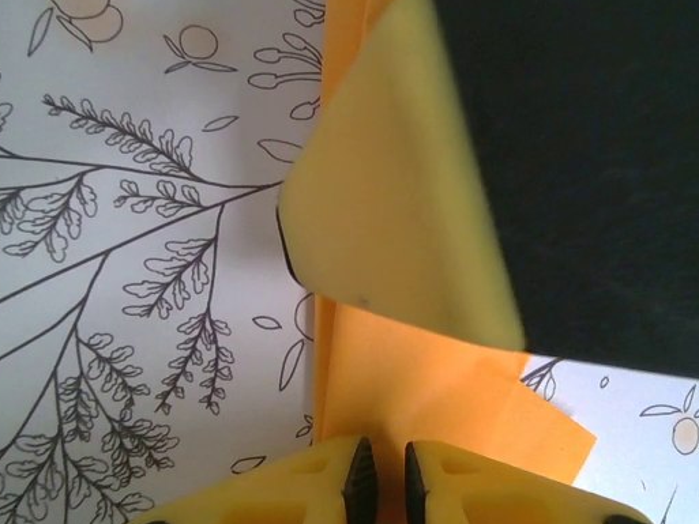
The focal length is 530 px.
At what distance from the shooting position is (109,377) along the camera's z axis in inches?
3.39

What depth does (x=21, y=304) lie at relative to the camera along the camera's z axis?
0.277 ft

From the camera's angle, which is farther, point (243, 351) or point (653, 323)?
point (243, 351)

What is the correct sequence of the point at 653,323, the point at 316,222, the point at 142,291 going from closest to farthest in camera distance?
the point at 653,323 → the point at 316,222 → the point at 142,291

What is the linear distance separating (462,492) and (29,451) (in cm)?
6.4

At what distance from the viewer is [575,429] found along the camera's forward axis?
4.24 inches

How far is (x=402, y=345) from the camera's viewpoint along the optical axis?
0.10 metres

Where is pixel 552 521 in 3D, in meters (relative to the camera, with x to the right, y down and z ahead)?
(0.025, 0.032, 0.064)

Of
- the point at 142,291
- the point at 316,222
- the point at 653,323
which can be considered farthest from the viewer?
the point at 142,291

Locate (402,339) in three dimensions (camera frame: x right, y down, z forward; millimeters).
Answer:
(10, 14, 96)

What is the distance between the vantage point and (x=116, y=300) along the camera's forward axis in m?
0.09

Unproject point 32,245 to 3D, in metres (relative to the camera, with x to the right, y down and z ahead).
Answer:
(-0.050, -0.003, 0.086)

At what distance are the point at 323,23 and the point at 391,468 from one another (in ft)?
0.28

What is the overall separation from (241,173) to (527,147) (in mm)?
64

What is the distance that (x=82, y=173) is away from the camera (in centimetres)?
9.0

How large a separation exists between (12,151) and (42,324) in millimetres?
28

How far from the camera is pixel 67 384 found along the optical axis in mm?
84

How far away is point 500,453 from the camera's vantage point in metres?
0.10

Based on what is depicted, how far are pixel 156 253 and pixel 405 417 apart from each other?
0.170 feet

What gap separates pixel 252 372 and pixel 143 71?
56 mm

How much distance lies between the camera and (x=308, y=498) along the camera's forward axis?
0.07m

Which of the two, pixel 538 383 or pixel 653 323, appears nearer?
pixel 653 323

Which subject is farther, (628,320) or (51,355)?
(51,355)
